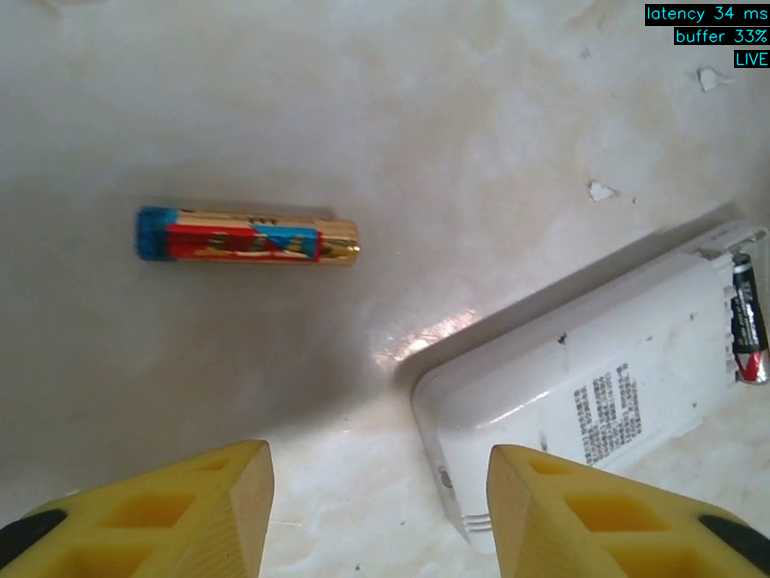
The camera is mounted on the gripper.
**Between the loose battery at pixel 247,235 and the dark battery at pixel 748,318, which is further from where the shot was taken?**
The dark battery.

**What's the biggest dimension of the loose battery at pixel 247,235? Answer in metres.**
0.04 m.

